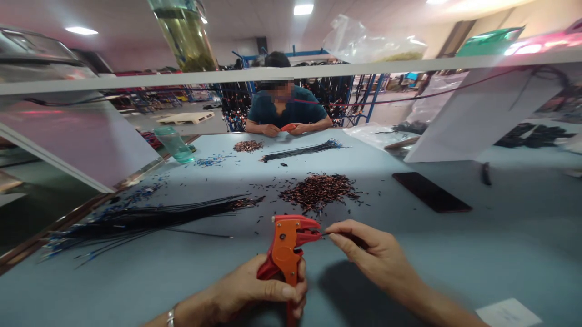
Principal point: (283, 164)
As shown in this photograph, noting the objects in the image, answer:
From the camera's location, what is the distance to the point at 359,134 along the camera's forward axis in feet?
2.483

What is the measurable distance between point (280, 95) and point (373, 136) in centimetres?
55.4

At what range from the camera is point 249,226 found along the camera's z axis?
31.9cm

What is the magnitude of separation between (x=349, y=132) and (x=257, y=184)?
25.41 inches

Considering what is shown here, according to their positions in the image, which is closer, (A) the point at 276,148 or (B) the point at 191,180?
(B) the point at 191,180

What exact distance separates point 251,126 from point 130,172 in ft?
1.903

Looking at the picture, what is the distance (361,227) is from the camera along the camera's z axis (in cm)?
19.1

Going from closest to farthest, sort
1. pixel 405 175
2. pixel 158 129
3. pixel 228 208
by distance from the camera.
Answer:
pixel 228 208 → pixel 405 175 → pixel 158 129

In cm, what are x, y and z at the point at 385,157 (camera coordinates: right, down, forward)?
(38.8, -3.7, 54.8)

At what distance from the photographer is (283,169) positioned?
0.513 m

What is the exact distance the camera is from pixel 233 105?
1.857 m

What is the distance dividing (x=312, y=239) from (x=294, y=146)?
0.540 metres

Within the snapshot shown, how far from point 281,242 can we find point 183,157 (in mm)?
598

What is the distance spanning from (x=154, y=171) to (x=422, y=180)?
0.916m

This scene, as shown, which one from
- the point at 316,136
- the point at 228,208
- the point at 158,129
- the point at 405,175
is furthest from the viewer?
the point at 316,136

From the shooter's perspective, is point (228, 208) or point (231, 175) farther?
point (231, 175)

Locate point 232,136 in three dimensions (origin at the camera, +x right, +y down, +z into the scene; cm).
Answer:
(-30.3, -22.1, 84.2)

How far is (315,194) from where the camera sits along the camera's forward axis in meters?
0.390

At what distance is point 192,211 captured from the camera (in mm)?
353

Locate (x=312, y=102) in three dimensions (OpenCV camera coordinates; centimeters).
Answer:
(16.2, -47.6, 82.4)

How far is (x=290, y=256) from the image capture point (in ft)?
0.635

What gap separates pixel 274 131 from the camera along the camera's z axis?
0.706 meters

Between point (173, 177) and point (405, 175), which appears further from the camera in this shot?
point (173, 177)
